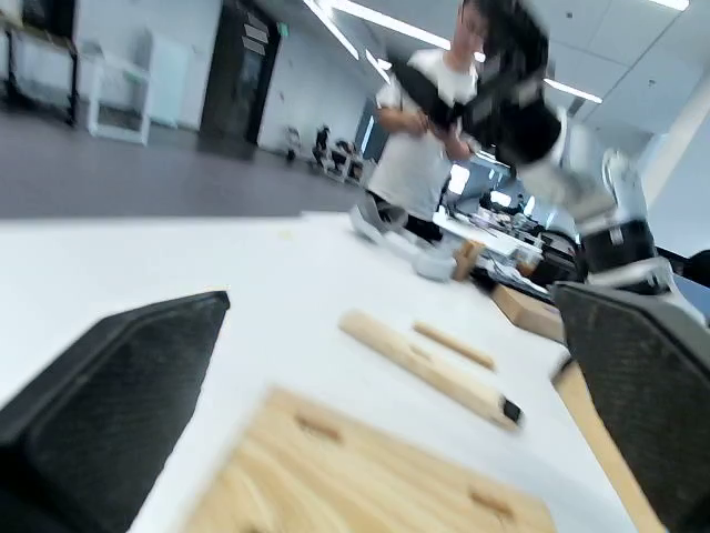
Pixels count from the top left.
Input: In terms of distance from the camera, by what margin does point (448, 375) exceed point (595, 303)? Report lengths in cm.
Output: 33.3 cm
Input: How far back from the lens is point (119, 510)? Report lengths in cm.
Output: 5.8 cm
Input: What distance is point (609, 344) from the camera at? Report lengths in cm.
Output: 7.3 cm
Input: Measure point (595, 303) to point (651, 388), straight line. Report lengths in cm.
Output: 2.2 cm
